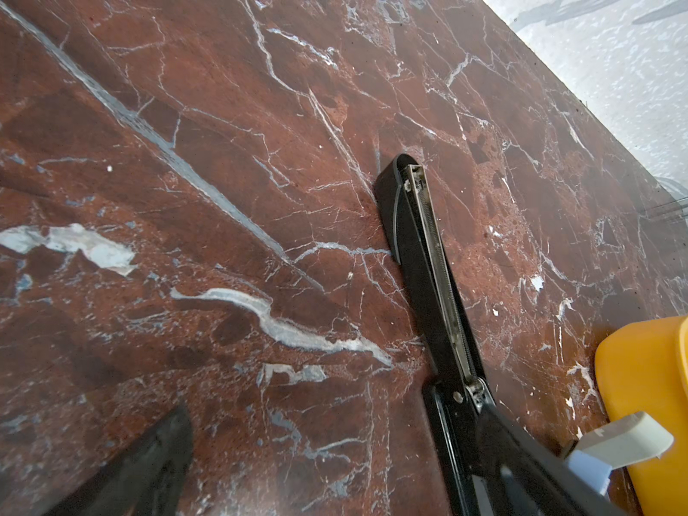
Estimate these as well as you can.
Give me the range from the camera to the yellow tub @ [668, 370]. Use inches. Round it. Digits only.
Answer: 9
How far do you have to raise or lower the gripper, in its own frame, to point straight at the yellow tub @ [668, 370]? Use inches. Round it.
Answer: down by 4
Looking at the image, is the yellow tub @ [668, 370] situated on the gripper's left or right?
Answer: right
